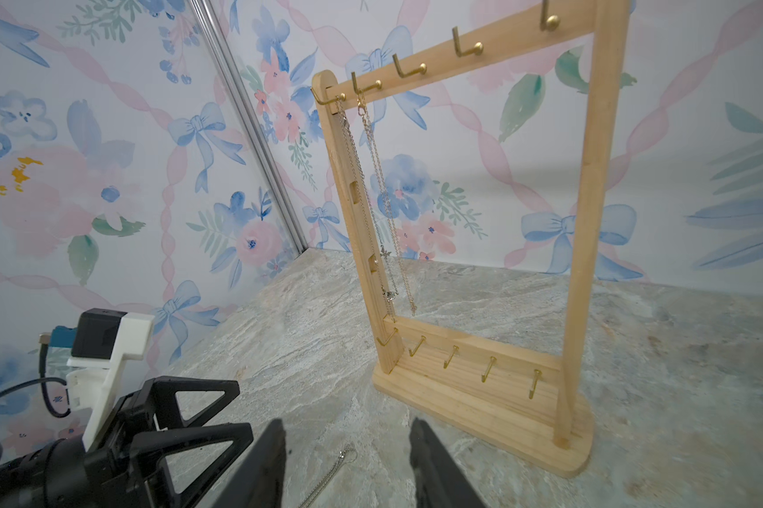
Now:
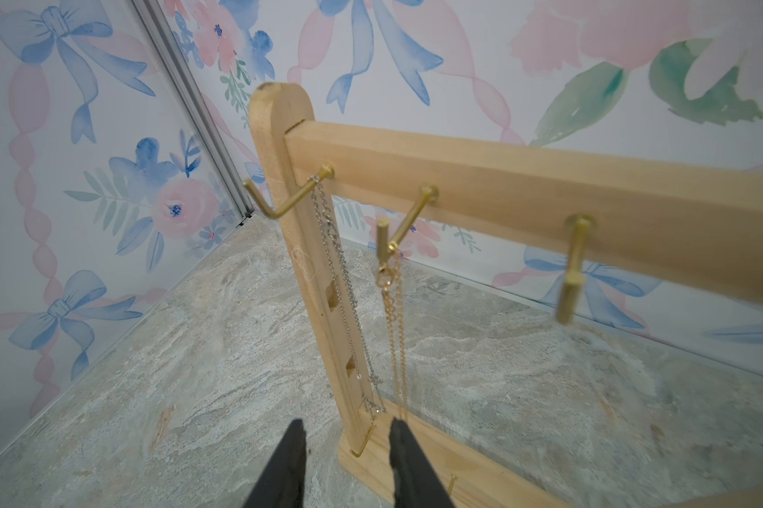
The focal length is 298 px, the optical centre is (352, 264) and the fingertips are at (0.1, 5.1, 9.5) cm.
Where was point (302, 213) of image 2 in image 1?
[334, 128]
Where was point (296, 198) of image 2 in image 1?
[331, 117]
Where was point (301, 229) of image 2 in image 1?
[334, 142]
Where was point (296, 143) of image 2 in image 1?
[331, 90]
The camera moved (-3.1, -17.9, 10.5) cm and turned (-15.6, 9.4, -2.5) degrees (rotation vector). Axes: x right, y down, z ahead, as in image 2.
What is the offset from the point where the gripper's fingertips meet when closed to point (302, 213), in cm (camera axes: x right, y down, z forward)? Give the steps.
In image 1: (334, 128)
Lens distortion: small, but non-square pixels can throw off triangulation
Depth ≈ 13.5 cm
Right of the camera = (x - centre x) · depth / focal length = (302 - 352) · 13.5 / 298 = -2.3 cm
Down from the camera = (y - centre y) · depth / focal length = (213 - 264) · 13.5 / 298 = -2.3 cm
Offset = (right, down, depth) - fingertips = (-2.3, -2.3, 13.5) - (0.1, 5.1, 9.5) = (-2.4, -7.4, 4.0) cm
If I closed now, would that point be between the fingertips? no
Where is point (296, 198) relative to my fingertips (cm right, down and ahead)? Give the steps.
In image 1: (331, 117)
Lens distortion: small, but non-square pixels can throw off triangulation
Depth ≈ 10.4 cm
Right of the camera = (x - centre x) · depth / focal length = (296 - 352) · 10.4 / 298 = -2.0 cm
Down from the camera = (y - centre y) · depth / focal length = (198 - 264) · 10.4 / 298 = -2.3 cm
Offset = (right, down, depth) - fingertips = (-2.0, -2.3, 10.4) - (0.1, 5.1, 9.5) = (-2.1, -7.4, 0.9) cm
If I closed now, would that point be between the fingertips? no
